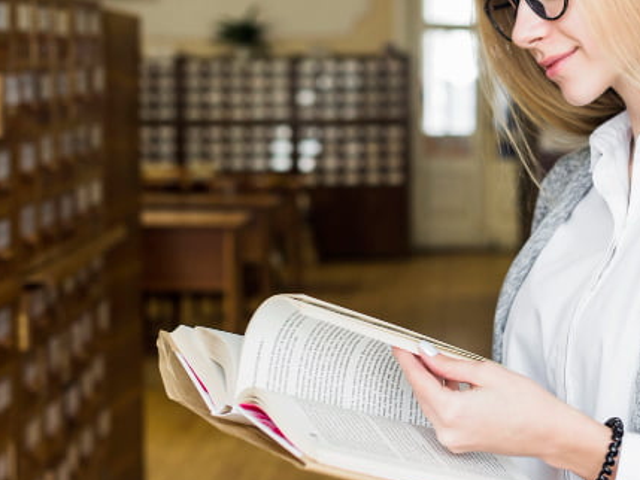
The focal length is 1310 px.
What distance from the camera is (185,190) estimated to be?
27.3 ft

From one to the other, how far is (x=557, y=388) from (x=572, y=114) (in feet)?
1.06

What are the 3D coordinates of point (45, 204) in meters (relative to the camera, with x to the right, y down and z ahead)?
(-0.66, -0.08, 3.20)

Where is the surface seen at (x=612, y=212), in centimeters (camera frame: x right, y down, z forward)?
(28, -3, 123)

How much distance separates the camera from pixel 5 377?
2912mm

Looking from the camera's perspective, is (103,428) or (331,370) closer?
(331,370)

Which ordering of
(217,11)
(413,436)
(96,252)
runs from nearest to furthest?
(413,436), (96,252), (217,11)

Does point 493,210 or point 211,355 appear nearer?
point 211,355

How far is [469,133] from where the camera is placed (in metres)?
10.9

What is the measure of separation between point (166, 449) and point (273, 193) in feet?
11.5

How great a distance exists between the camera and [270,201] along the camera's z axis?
25.3ft

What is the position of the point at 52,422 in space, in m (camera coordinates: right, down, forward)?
(-0.66, 0.45, 3.31)

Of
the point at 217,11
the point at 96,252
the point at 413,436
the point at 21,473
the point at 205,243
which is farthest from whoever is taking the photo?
the point at 217,11

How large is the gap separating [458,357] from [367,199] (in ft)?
30.9

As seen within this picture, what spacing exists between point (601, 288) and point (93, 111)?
2.67 metres

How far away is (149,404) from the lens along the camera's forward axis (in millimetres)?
6132

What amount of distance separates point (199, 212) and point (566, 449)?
644 centimetres

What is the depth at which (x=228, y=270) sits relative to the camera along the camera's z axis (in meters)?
6.97

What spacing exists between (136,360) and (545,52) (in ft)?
10.4

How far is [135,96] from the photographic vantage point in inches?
163

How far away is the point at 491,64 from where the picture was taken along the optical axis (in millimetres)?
1413

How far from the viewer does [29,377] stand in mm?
3093
